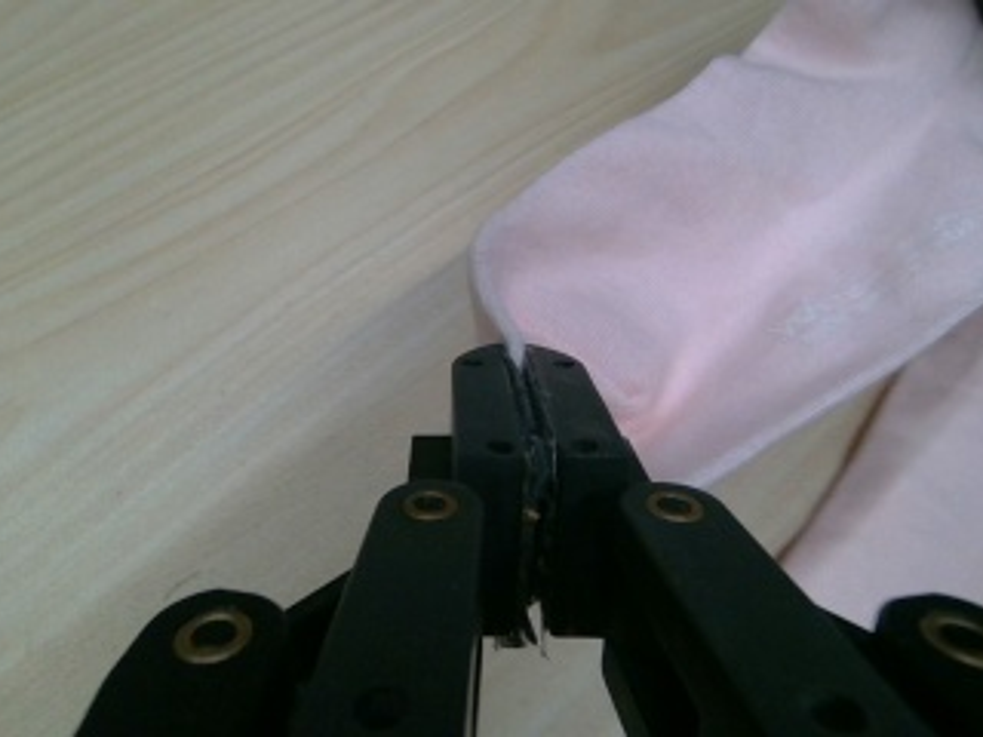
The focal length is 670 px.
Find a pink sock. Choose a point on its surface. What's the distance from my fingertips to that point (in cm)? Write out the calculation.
Where the fingertips would meet: pixel (511, 413), depth ≈ 11.4 cm
Pink sock: pixel (751, 250), depth ≈ 14.8 cm
Forward = object depth - fingertip depth = 14.8 - 11.4 = 3.4 cm
Right of the fingertips ≈ 5.6 cm
Down from the fingertips ≈ -3.4 cm
Total distance = √(forward² + right² + down²) = √(3.4² + 5.6² + (-3.4)²) = 7.4 cm
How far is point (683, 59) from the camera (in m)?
0.224
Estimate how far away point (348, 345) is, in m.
0.171
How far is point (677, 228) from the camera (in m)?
0.146
